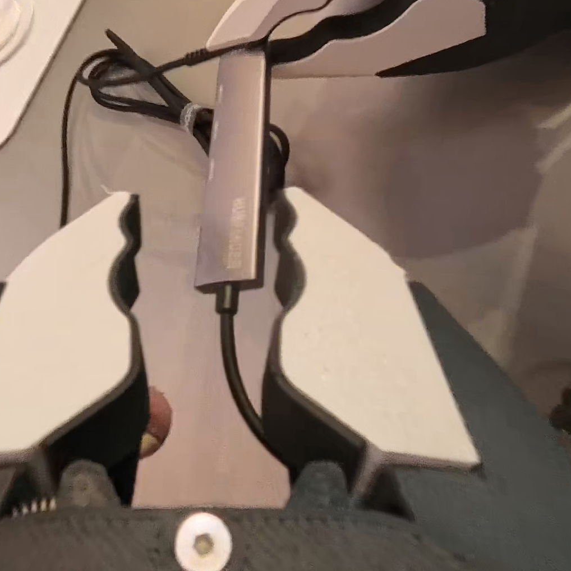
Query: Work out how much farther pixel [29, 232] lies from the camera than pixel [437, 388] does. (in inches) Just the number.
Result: 8.3
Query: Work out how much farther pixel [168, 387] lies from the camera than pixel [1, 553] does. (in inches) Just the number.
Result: 7.5
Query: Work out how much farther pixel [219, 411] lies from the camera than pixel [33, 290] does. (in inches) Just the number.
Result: 5.7
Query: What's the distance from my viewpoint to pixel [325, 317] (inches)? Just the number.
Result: 3.4
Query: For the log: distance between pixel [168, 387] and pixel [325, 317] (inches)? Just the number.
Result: 6.8
